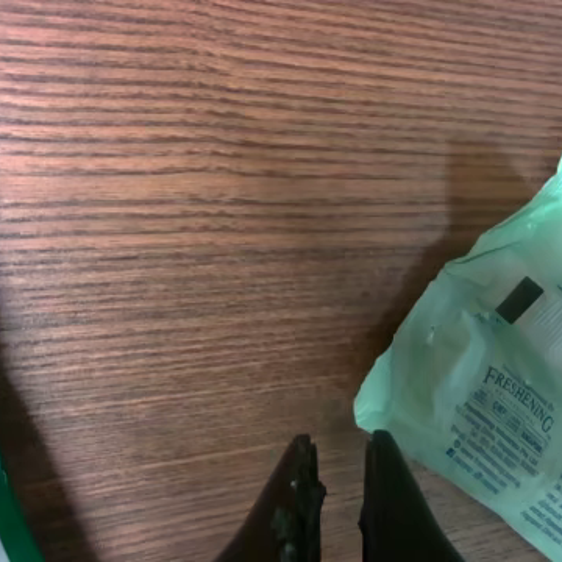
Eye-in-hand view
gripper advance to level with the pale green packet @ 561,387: 2.2 centimetres
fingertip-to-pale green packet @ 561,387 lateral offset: 5.0 centimetres to the right
